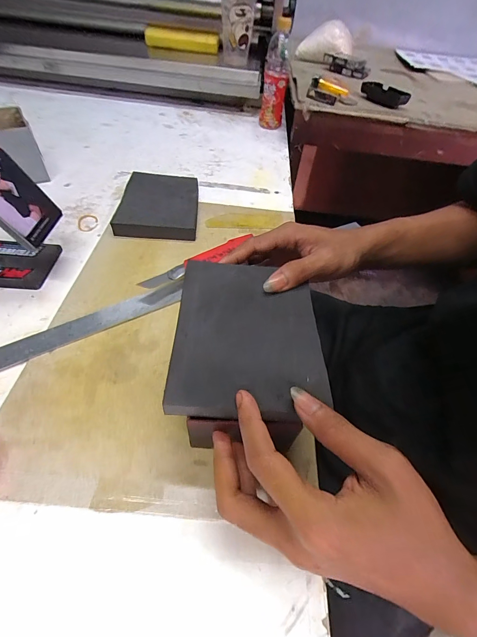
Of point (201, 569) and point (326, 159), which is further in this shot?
point (326, 159)

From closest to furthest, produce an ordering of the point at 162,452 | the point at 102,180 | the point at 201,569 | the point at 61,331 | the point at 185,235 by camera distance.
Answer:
the point at 201,569 → the point at 162,452 → the point at 61,331 → the point at 185,235 → the point at 102,180

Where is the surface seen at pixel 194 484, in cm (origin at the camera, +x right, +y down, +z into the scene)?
(-3.5, 13.3, 24.7)

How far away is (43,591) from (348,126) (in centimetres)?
84.0

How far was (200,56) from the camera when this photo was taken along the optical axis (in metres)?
0.854

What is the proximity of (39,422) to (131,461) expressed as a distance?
0.090m

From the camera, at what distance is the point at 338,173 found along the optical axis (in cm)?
115.2

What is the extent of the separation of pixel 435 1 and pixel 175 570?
62.36 inches

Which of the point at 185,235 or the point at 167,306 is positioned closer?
the point at 167,306

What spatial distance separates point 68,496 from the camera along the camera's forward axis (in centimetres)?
23.5

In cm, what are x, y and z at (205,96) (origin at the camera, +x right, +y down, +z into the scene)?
(-9.1, -61.0, 84.8)

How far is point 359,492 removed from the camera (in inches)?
6.62

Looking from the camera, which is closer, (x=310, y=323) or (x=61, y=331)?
(x=310, y=323)

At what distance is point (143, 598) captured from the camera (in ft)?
0.674

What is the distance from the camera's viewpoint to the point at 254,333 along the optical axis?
0.787 ft

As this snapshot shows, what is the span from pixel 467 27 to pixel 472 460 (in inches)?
57.74

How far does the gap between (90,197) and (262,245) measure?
0.375 m

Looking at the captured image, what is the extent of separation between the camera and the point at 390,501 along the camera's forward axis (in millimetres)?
159

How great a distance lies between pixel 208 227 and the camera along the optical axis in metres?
0.473

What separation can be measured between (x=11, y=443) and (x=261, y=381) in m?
0.216

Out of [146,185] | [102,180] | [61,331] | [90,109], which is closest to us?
[61,331]

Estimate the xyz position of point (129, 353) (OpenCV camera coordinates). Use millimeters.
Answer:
(-113, 36, 319)

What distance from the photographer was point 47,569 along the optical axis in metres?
0.213
